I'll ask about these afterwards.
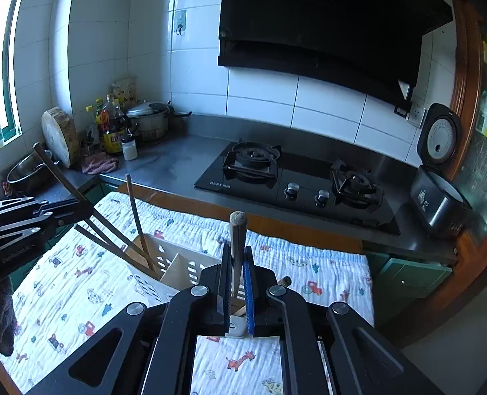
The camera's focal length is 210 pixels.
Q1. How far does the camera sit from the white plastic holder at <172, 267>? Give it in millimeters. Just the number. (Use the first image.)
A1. 274

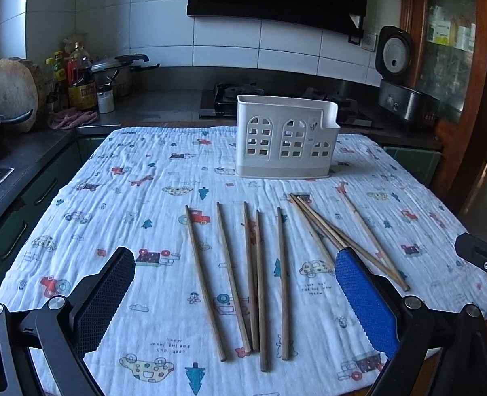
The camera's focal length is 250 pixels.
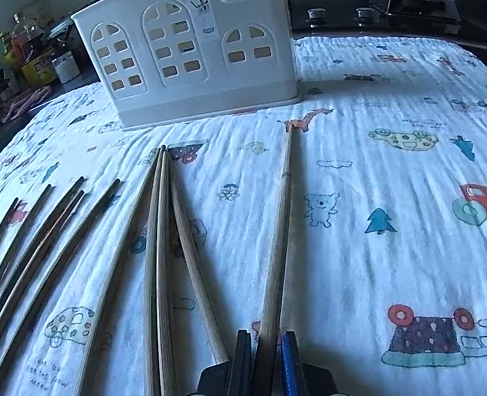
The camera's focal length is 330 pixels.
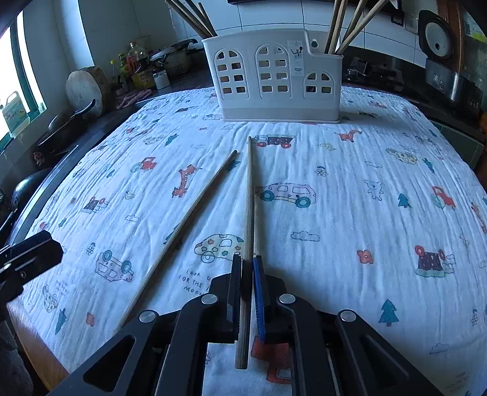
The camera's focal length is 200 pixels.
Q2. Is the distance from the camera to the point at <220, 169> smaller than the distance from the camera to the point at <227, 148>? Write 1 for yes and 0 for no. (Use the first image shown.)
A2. 1

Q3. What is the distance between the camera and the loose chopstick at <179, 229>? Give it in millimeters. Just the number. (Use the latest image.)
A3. 160

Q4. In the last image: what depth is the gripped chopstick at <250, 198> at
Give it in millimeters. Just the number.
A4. 168

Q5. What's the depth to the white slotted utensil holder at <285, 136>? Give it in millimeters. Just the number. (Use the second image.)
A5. 428

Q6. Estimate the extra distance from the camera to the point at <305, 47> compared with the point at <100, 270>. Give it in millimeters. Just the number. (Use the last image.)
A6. 48

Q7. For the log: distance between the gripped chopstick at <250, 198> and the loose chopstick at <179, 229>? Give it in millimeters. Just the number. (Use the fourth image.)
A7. 65

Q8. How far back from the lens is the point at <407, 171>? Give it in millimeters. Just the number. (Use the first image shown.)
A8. 834

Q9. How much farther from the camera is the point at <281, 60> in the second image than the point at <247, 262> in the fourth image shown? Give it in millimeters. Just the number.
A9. 1009

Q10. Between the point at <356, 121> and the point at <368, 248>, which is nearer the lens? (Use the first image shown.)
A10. point at <368, 248>

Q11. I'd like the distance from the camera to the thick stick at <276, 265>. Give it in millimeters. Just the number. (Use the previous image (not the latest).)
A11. 147

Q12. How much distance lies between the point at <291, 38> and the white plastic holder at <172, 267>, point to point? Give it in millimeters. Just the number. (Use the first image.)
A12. 875

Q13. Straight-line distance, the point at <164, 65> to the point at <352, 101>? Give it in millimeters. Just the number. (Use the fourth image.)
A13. 827

